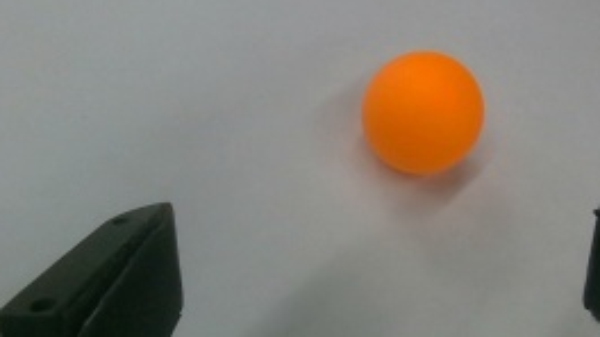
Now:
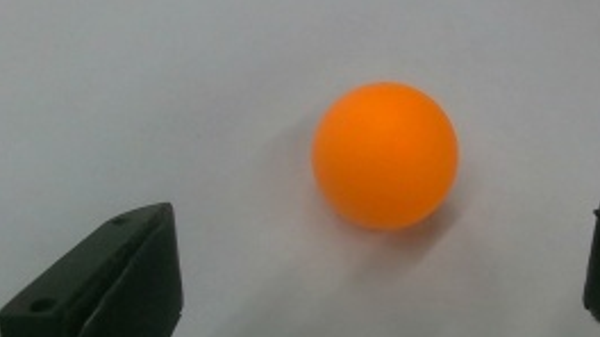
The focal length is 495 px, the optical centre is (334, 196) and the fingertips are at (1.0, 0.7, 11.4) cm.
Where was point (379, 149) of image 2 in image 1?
[421, 103]
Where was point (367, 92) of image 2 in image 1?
[410, 58]
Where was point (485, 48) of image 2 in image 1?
[504, 37]
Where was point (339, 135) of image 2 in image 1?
[387, 92]
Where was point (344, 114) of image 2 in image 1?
[391, 75]
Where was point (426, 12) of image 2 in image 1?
[452, 5]
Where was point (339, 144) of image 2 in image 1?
[387, 99]
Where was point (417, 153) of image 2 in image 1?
[452, 107]
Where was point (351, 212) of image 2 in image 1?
[392, 158]
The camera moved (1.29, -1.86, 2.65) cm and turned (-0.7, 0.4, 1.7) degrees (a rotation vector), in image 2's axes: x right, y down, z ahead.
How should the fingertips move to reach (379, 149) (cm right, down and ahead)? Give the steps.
Match in image 1: (421, 103)
Lens distortion: small
Without the rotation = (421, 103) rotated by (0.7, -0.4, -1.7) degrees = (415, 94)
Shift in y = 94 - 149 = -55 px
Pixels from centre = 94 - 196 = -102 px
Depth = (focal length · move down - pixels from centre · move ahead) / shift = (495 · (-1.86) - (-102) · 2.65) / (-55) = (-920.7 - (-270.3)) / (-55) = -650.4 / (-55) = 11.8 cm
Right of the camera = (x - centre x) · depth / focal length = (379 - 334) · 11.8 / 495 = 1.1 cm
Down from the camera = (y - centre y) · depth / focal length = (149 - 196) · 11.8 / 495 = -1.1 cm
Offset = (right, down, depth) - fingertips = (1.1, -1.1, 11.8) - (1.0, 0.7, 11.4) = (0.1, -1.8, 0.4) cm
Between the fingers? maybe
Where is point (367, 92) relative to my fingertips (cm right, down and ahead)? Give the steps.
Match in image 1: (410, 58)
Lens distortion: small
Without the rotation = (410, 58) rotated by (0.7, -0.4, -1.7) degrees = (403, 49)
Shift in y = 49 - 92 = -43 px
Pixels from centre = 49 - 196 = -147 px
Depth = (focal length · move down - pixels from centre · move ahead) / shift = (495 · (-1.86) - (-147) · 2.65) / (-43) = (-920.7 - (-389.55)) / (-43) = -531.15 / (-43) = 12.4 cm
Right of the camera = (x - centre x) · depth / focal length = (367 - 334) · 12.4 / 495 = 0.8 cm
Down from the camera = (y - centre y) · depth / focal length = (92 - 196) · 12.4 / 495 = -2.6 cm
Offset = (right, down, depth) - fingertips = (0.8, -2.6, 12.4) - (1.0, 0.7, 11.4) = (-0.2, -3.3, 1.0) cm
Between the fingers? no
